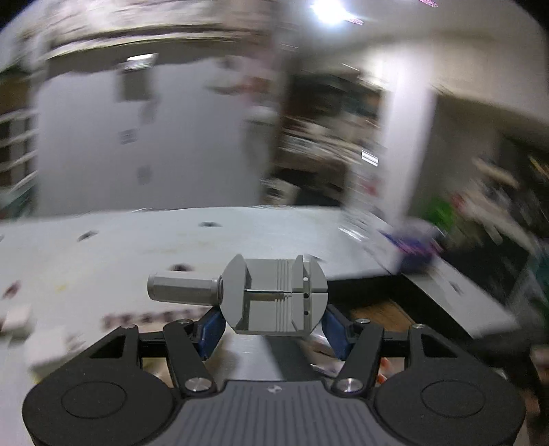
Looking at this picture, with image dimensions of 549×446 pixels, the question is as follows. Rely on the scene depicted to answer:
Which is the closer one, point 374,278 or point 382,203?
point 374,278

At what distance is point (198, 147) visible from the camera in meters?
1.008

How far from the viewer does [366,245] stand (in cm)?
54.4

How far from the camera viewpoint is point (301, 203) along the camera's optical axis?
1.229 metres

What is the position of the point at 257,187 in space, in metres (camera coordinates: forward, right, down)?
(1.224, -0.077, -0.305)

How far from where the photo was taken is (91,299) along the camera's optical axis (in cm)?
26.4

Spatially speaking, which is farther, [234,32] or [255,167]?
[255,167]

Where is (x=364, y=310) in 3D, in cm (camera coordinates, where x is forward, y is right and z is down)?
(30.6, 11.5, 7.7)

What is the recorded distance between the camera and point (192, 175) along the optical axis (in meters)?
1.061

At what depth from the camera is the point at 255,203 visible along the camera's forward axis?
126.3 centimetres

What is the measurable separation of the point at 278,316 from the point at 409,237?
436 mm

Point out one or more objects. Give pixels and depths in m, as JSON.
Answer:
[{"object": "black box", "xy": [377, 284], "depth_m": 0.317}]

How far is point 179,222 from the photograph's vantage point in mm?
498

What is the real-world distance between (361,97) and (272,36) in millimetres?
1945

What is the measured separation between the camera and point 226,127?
1009 millimetres

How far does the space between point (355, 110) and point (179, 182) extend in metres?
2.327

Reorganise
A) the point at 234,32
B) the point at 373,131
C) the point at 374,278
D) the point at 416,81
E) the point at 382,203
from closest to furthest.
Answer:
the point at 374,278, the point at 234,32, the point at 416,81, the point at 382,203, the point at 373,131

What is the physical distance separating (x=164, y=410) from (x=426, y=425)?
61 mm
